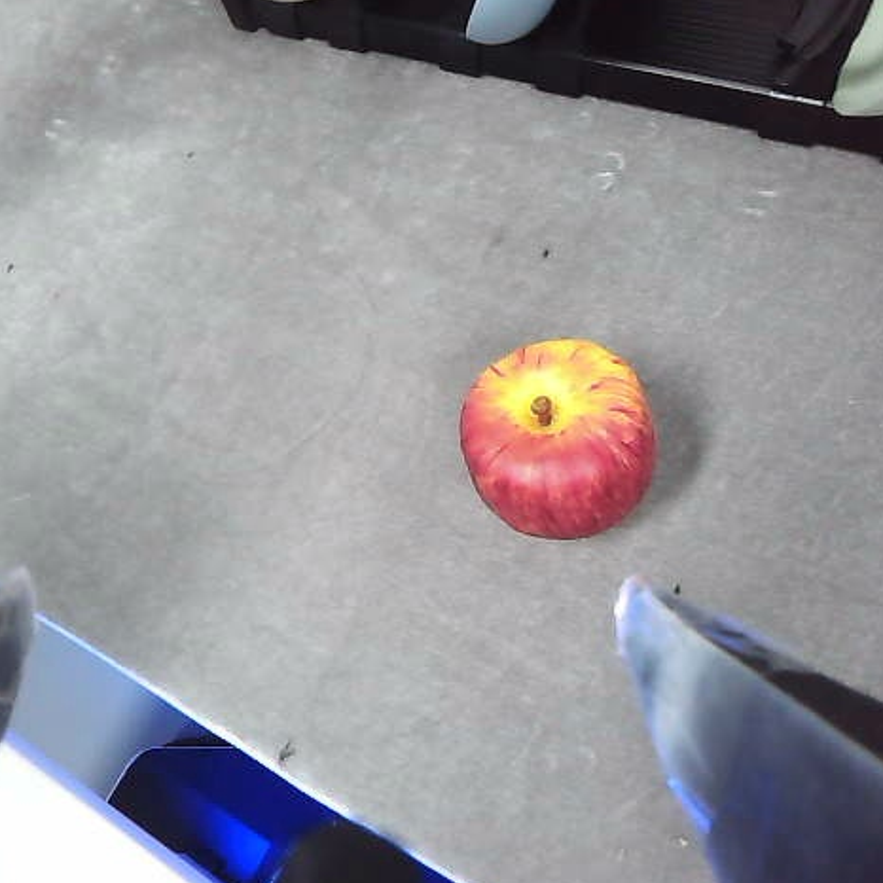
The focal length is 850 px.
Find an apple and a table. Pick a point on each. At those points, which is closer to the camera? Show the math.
Apple: at (558, 436), depth ≈ 29.8 cm
Table: at (186, 364), depth ≈ 43.4 cm
Depths: 29.8 < 43.4
Answer: apple
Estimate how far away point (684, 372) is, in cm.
36.0
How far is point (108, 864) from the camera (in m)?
0.347
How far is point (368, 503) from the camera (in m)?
0.377
